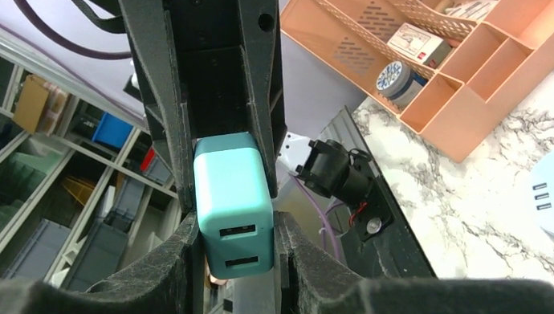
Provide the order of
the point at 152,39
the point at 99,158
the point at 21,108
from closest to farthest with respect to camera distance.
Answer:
the point at 152,39
the point at 21,108
the point at 99,158

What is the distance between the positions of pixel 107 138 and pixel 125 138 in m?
0.129

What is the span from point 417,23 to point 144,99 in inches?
26.58

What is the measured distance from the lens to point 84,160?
96.94 inches

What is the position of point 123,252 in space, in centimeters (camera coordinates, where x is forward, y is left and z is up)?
(214.9, 98.5, -61.1)

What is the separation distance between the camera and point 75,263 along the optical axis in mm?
1925

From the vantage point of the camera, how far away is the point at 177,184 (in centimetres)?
13.6

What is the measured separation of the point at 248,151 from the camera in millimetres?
136

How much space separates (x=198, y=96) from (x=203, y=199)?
0.302ft

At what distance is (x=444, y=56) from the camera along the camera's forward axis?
0.636 m

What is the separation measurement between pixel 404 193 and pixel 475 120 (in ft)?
0.502

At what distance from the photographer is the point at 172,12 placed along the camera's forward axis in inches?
6.88

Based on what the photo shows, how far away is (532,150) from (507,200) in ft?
0.221

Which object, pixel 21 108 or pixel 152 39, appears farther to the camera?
pixel 21 108

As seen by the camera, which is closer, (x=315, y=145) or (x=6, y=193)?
(x=315, y=145)

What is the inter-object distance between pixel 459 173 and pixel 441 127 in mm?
79

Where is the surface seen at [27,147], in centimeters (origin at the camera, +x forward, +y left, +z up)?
(233.0, 174.3, 6.9)

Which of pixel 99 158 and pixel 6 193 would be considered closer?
pixel 6 193

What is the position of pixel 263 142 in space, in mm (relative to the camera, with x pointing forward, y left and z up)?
(146, 6, 6)

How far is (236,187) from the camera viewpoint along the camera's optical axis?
0.406 feet

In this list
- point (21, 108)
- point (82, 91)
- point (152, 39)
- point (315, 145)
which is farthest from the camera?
point (21, 108)

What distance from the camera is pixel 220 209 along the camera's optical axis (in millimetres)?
117

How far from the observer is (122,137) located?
7.879 feet
